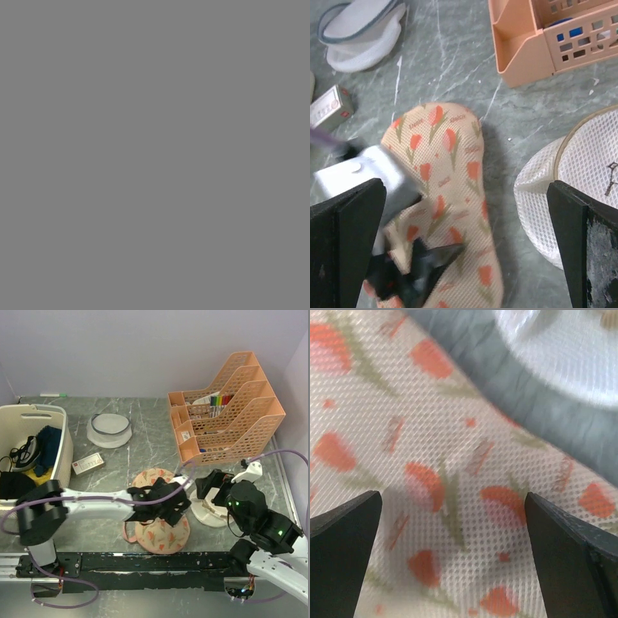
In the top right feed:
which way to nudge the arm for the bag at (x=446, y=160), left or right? left
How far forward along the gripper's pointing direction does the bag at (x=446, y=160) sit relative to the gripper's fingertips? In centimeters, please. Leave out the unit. 13.6
